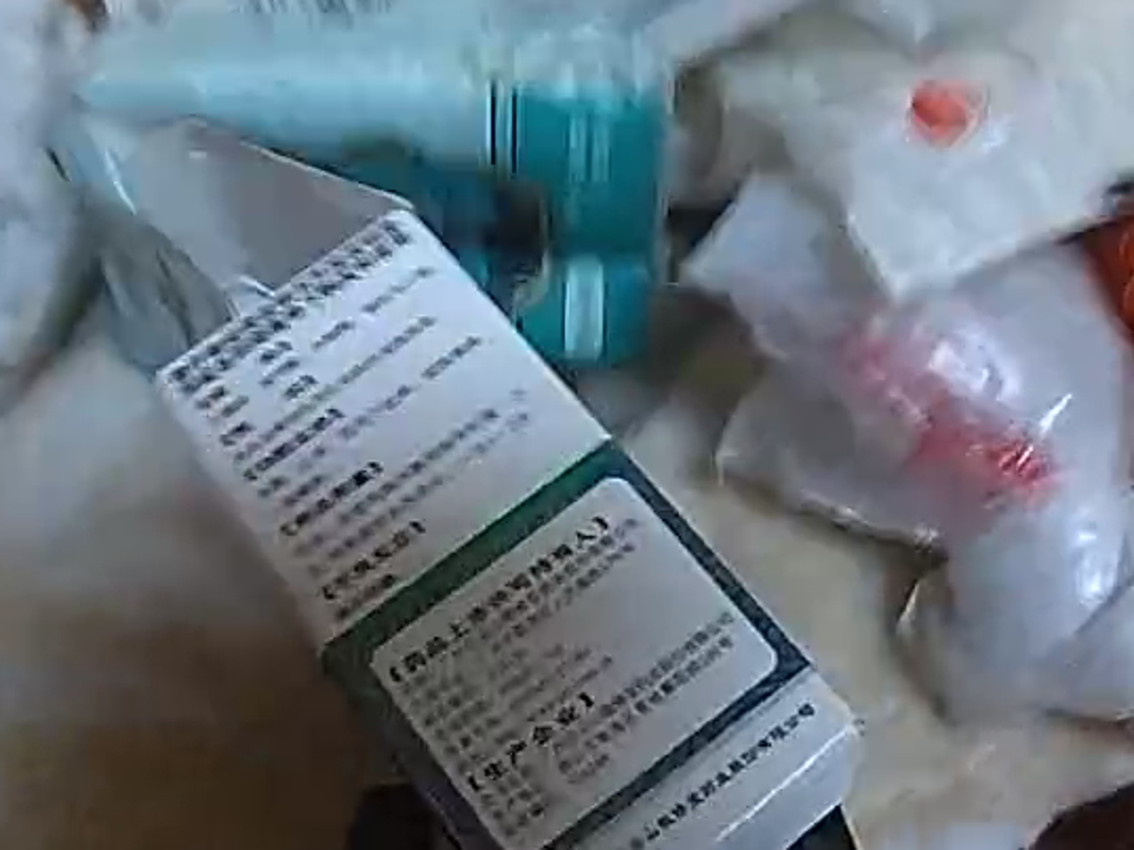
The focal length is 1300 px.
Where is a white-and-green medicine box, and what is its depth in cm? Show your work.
Location: (509, 572)
Edge pixels: (374, 716), (652, 484)
Apparent span = √((652 − 374)² + (716 − 484)²) = 362 px
Physical span ≈ 3.3 cm
Depth = focal length × physical span / apparent span = 1300 × 3.3 / 362 = 11.9 cm
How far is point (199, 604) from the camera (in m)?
0.165
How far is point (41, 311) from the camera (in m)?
0.176
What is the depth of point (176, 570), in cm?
16.8
